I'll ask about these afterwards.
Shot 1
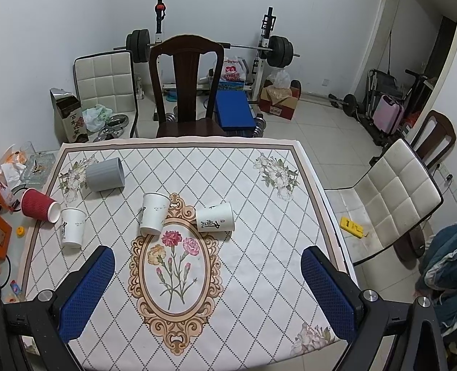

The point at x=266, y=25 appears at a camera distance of 1.563 meters.
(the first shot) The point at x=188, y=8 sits 1.393 meters from the camera.
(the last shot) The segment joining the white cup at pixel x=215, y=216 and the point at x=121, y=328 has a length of 0.326 meters.
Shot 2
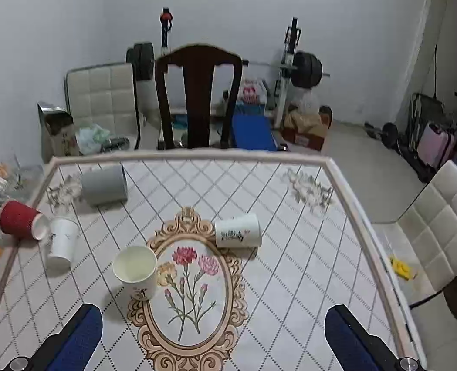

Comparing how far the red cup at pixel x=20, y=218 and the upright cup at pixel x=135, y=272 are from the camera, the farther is the red cup.
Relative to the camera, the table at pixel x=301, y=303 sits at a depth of 0.422 meters.
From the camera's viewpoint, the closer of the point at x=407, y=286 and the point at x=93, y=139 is the point at x=407, y=286.
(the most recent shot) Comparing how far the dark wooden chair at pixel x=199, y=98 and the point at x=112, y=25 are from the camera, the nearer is the dark wooden chair at pixel x=199, y=98.
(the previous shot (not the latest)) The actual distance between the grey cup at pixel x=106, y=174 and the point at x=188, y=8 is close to 1.698 meters.
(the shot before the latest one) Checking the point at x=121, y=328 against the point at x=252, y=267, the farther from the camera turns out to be the point at x=252, y=267.
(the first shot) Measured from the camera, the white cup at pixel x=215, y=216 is 0.498 meters away.
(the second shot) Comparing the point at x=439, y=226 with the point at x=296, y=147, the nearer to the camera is the point at x=439, y=226.
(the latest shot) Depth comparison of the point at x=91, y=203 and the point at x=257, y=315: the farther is the point at x=91, y=203.
